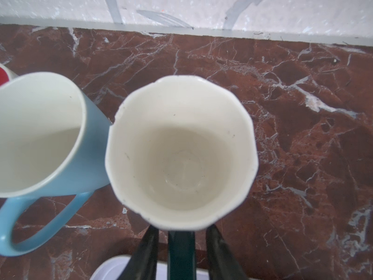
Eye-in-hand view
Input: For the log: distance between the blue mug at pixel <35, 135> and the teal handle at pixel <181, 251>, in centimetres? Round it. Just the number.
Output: 16
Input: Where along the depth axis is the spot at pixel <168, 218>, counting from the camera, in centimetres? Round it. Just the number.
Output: 8
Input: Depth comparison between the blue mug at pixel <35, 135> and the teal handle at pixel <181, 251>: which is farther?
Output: blue mug
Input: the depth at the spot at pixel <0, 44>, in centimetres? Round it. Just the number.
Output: 26
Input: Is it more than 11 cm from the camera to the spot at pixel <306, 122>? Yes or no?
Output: Yes.
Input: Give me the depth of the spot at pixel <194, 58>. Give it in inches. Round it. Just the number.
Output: 10
